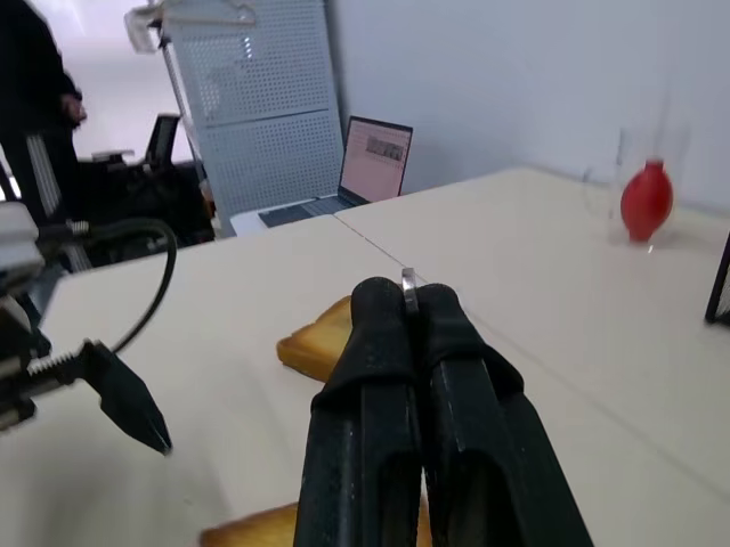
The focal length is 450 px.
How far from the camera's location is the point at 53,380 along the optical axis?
0.730 ft

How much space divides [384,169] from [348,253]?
556 millimetres

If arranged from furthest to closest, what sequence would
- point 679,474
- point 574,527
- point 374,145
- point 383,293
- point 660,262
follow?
point 374,145 → point 660,262 → point 679,474 → point 383,293 → point 574,527

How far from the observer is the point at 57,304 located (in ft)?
1.703

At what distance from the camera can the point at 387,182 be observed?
106.2 cm

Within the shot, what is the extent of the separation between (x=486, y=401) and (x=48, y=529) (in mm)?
298

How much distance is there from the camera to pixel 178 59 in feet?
4.336

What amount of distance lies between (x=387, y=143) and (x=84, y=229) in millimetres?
912

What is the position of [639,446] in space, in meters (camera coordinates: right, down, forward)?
(0.170, 0.104, 0.268)

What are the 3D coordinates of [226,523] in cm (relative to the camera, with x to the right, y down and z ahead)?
(-6.9, 12.9, 22.9)

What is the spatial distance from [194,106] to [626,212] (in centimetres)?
128.9

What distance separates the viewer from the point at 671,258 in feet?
1.567

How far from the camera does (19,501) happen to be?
26.9cm

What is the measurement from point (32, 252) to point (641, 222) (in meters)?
0.538

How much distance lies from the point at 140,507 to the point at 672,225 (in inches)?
24.73

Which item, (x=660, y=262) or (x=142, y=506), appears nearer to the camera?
(x=142, y=506)

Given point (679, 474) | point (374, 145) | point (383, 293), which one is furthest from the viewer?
point (374, 145)

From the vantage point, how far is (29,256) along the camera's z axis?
19.4cm

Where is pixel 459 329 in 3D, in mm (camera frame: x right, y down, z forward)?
(17, 10, 77)

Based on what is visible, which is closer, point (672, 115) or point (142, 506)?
point (142, 506)

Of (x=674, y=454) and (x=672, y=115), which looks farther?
(x=672, y=115)

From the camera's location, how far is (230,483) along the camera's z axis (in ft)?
0.877

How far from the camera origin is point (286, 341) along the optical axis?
365 millimetres
